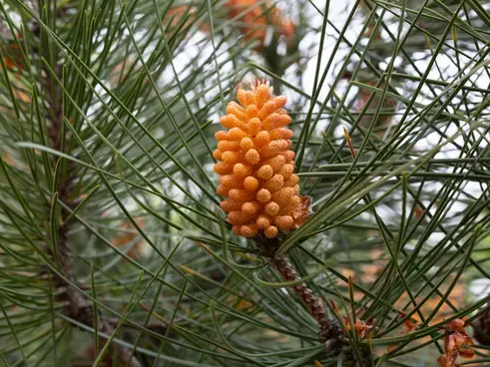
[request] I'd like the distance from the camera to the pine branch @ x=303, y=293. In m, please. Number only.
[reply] 0.403
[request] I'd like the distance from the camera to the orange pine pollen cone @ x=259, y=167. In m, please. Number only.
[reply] 0.378
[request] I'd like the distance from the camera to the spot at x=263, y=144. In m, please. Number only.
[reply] 0.376
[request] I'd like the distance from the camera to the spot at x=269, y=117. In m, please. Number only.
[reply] 0.378
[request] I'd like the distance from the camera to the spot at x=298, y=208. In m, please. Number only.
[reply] 0.384
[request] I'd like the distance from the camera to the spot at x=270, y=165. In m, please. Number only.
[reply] 0.376
